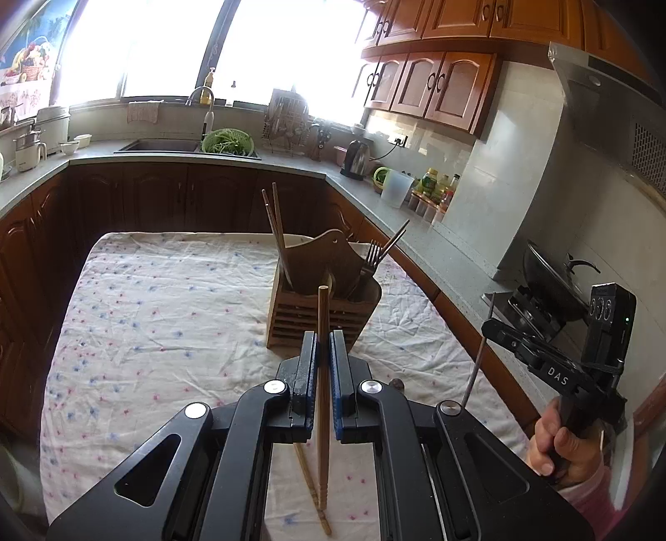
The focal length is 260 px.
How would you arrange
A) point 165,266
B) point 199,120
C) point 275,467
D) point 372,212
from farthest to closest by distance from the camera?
point 199,120, point 372,212, point 165,266, point 275,467

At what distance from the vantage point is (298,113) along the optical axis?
139.3cm

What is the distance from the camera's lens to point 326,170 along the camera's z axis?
4.554 ft

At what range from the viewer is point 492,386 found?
46.7 cm

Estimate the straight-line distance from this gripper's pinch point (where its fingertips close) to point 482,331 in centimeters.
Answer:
17.9

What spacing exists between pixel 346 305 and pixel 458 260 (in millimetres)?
652

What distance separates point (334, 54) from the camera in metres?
1.465

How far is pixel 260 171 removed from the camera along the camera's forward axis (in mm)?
1186

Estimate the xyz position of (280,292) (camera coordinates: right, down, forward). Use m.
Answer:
(-0.052, 0.025, 0.329)

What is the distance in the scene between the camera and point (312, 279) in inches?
15.17

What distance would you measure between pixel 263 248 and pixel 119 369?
0.419 metres

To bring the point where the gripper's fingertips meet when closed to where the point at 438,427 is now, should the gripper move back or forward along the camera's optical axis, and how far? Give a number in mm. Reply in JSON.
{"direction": "back", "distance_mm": 75}

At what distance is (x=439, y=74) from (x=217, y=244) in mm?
1231

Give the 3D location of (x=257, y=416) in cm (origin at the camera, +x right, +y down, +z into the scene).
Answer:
(-1.7, 4.0, 6.2)

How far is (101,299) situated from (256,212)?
105.1 cm

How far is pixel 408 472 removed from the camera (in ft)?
0.136

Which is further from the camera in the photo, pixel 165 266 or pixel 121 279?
pixel 165 266

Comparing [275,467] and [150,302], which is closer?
[275,467]

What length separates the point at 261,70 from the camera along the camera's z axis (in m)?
1.390

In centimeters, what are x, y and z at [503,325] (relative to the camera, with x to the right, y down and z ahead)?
(17.5, 5.0, 19.6)

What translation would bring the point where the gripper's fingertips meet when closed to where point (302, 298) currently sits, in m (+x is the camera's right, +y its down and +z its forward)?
(-0.023, -0.002, 0.207)

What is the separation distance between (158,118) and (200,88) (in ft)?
1.238

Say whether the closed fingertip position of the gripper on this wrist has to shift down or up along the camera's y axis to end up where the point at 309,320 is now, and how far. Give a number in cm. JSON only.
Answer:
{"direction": "down", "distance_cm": 3.3}

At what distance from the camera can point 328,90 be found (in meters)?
1.642

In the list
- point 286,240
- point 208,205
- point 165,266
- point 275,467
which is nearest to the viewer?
point 275,467

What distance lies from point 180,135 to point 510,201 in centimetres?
181.7

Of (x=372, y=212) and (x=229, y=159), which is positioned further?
(x=229, y=159)
